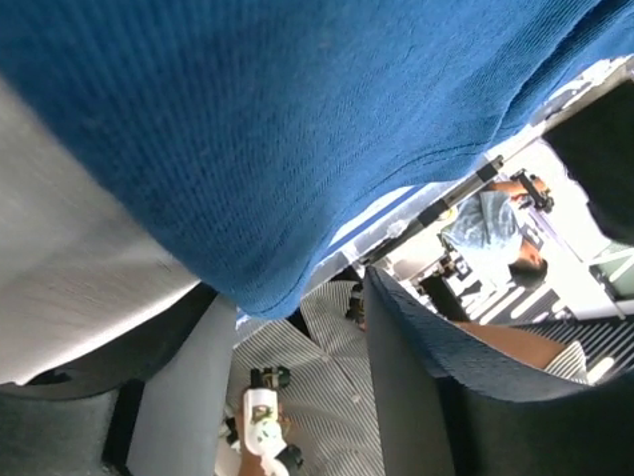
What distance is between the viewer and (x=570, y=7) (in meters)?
0.107

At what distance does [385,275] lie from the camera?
5.37 inches

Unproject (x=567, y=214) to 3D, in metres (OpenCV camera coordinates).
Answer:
(1.812, -0.168, 3.824)

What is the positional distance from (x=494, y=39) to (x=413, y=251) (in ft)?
3.260

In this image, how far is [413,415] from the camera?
0.278 ft

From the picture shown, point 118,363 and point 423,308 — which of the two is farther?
point 423,308

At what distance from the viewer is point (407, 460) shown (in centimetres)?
9.0

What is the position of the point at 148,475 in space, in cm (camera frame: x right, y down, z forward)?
(-2.2, 3.1, 6.9)

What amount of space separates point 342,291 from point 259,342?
0.596 feet

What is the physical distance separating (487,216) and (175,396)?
9.897ft

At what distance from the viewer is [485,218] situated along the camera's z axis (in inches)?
115.65

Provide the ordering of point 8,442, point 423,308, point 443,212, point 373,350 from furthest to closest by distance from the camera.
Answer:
point 443,212
point 373,350
point 423,308
point 8,442

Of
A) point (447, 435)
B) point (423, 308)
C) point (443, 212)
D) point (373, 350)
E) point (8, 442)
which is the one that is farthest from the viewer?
point (443, 212)

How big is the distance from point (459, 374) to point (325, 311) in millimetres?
915

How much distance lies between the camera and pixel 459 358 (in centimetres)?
8.4

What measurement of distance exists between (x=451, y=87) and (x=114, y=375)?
93 mm

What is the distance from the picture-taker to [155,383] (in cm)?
7.2

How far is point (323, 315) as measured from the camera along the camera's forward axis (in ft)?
3.202

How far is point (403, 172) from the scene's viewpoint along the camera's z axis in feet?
0.528

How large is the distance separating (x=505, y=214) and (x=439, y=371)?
3064mm

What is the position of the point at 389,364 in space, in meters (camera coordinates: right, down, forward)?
(0.014, 0.026, 0.107)

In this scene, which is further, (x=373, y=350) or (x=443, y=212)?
(x=443, y=212)

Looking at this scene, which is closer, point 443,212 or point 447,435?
point 447,435
